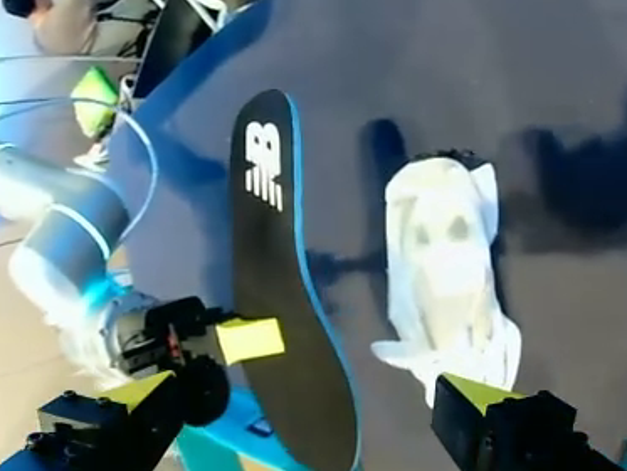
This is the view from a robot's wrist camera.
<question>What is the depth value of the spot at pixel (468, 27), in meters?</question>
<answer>Depth: 0.293 m.</answer>
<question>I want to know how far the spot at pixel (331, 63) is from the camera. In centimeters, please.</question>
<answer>Roughly 40.0 cm.</answer>
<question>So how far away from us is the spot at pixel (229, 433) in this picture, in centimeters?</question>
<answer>Estimated at 48.9 cm.</answer>
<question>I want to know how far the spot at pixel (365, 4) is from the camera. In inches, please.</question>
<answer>Maybe 14.0 in.</answer>
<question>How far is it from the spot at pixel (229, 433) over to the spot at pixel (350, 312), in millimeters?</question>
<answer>Estimated: 281 mm.</answer>
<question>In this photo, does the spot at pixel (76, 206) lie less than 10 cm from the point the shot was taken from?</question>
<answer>No.</answer>
